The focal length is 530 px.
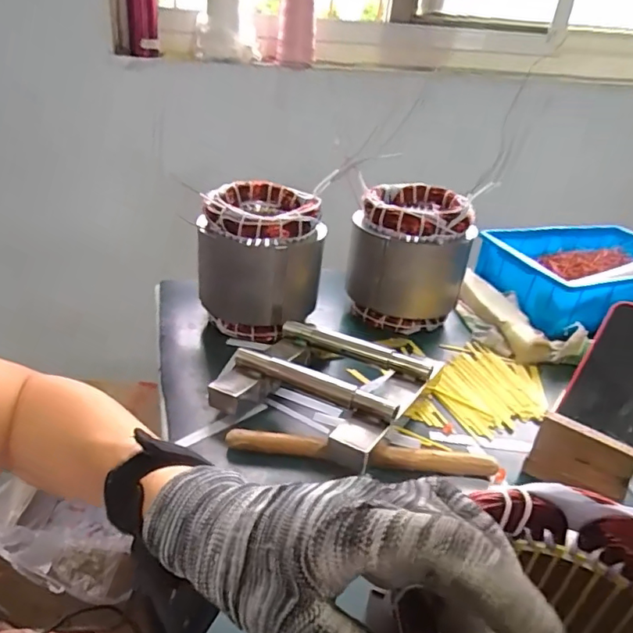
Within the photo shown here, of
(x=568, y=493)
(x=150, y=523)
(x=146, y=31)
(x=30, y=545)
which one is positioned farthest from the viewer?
(x=146, y=31)

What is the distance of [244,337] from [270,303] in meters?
0.055

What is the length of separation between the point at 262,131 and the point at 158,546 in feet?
3.362

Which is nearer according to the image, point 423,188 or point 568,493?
point 568,493

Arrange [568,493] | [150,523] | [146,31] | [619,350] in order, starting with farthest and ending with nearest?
[146,31] → [619,350] → [568,493] → [150,523]

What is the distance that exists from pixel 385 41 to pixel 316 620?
48.23 inches

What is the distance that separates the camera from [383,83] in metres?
1.222

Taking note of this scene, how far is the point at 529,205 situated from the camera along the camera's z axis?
5.651ft

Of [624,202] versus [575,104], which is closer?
[575,104]

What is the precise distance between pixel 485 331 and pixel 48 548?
677 mm

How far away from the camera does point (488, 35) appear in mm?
1226

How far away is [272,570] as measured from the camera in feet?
0.599

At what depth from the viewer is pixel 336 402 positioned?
19.62 inches

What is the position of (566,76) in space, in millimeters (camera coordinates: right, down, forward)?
(584, -560, 1344)

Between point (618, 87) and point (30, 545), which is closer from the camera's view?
point (30, 545)

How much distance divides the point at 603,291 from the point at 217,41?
31.18 inches

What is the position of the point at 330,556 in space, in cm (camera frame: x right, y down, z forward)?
(0.5, 8.1, 17.2)

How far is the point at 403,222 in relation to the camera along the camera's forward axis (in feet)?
2.154

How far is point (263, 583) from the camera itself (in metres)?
0.184

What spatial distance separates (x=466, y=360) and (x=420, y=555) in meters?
0.539

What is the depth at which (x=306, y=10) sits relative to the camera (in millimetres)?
1029

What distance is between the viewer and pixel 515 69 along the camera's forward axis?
1.305 meters

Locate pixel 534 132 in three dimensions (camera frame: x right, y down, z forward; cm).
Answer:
(58.1, -48.8, 151.4)
